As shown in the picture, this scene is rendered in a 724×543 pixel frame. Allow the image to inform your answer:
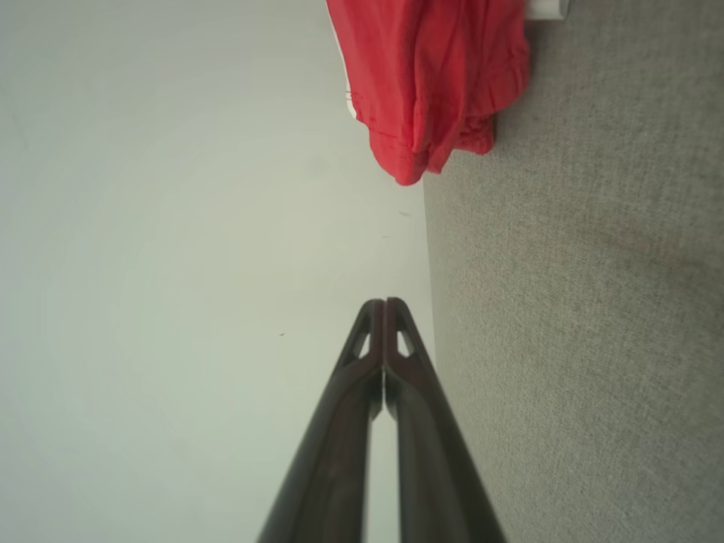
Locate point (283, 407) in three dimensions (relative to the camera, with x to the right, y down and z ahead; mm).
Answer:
(-140, 245, 663)

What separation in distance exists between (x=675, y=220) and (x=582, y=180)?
0.04 m

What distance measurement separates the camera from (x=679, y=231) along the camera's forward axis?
3.85 inches

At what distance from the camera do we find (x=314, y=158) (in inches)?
21.13

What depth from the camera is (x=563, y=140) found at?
0.488 feet

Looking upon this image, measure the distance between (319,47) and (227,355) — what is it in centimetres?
46.8

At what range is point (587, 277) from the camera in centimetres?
14.0

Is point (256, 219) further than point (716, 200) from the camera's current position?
Yes

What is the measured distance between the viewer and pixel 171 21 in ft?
1.54

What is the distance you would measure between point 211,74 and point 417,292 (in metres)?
0.41

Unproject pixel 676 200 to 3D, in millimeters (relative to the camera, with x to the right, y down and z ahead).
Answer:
(90, -21, 98)

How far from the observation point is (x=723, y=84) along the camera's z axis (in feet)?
0.27

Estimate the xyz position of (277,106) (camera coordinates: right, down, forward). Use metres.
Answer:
(-0.110, -0.215, 0.514)

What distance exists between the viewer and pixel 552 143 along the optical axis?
0.514ft

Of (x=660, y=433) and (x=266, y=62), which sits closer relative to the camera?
(x=660, y=433)

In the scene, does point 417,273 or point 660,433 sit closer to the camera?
point 660,433

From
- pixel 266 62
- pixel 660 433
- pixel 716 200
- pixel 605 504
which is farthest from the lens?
pixel 266 62

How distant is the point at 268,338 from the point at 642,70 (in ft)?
1.94

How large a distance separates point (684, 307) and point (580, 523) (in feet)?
0.41

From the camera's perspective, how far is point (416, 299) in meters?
0.61

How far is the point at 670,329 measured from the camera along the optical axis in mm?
103

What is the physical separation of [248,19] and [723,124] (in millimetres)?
529

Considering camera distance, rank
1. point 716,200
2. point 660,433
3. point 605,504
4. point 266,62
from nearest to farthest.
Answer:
point 716,200 < point 660,433 < point 605,504 < point 266,62
